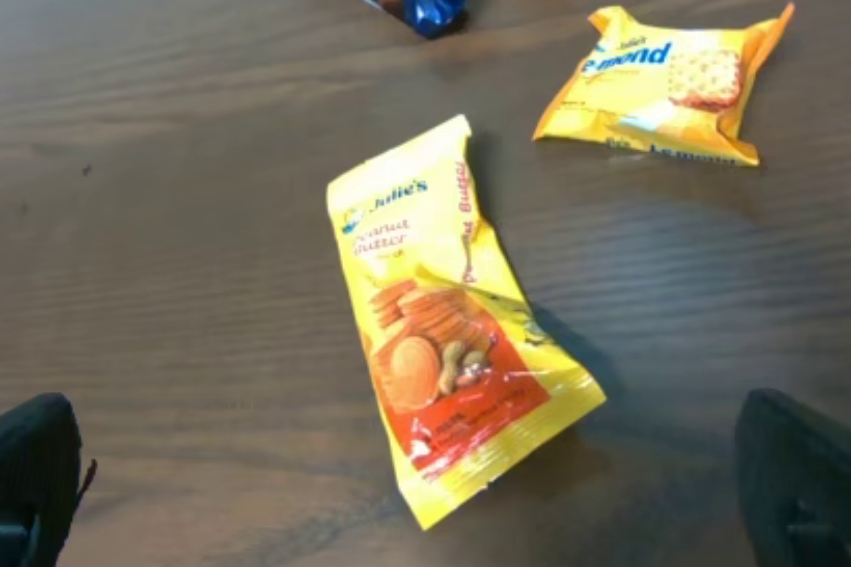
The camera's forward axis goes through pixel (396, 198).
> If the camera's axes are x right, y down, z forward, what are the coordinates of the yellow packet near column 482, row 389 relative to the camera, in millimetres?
(25, 55, 193)
